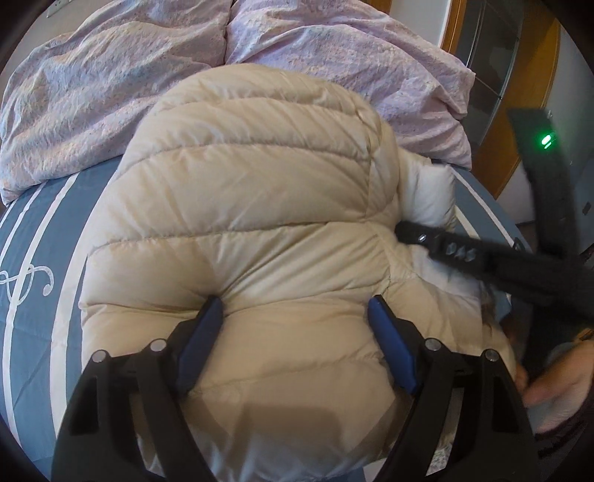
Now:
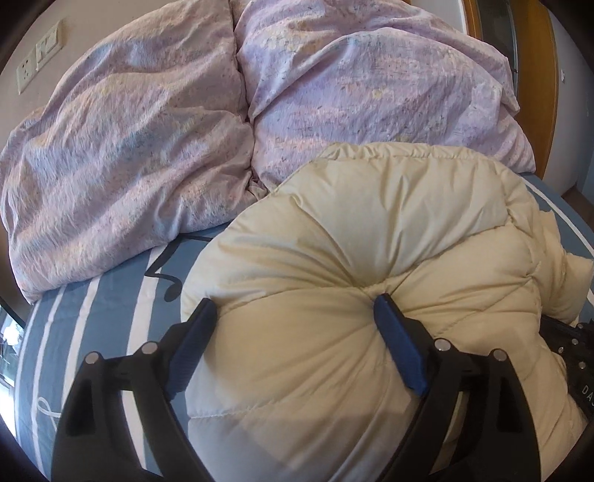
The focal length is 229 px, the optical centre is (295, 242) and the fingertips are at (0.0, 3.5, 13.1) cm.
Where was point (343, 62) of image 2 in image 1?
[296, 44]
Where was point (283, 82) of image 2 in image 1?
[250, 51]
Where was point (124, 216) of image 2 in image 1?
[114, 124]
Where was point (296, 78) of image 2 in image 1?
[260, 50]
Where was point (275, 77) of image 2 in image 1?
[246, 47]
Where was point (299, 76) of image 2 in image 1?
[262, 49]
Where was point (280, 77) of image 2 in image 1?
[249, 48]
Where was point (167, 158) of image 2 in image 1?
[156, 89]
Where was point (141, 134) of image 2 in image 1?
[144, 68]
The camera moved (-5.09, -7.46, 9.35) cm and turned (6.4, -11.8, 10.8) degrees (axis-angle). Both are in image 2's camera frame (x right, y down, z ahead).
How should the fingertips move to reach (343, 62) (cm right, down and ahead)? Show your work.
Match in image 1: (296, 44)
Lens distortion: too large to triangulate
Depth ~ 18.8 cm
Right of the camera ~ 5.2 cm
Down from the camera ~ -19.7 cm
Offset = (right, down, depth) - fingertips = (5.2, -19.7, 18.8) - (0.0, 3.5, 13.1) = (5.2, -23.2, 5.7) cm
Would the fingertips close on that exact spot? no
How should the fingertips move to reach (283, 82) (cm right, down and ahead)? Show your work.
Match in image 1: (250, 51)
Lens distortion: too large to triangulate
Depth ~ 21.0 cm
Right of the camera ~ -1.4 cm
Down from the camera ~ -17.9 cm
Offset = (right, down, depth) - fingertips = (-1.4, -17.9, 21.0) - (0.0, 3.5, 13.1) = (-1.4, -21.4, 7.9) cm
Would the fingertips close on that exact spot? no
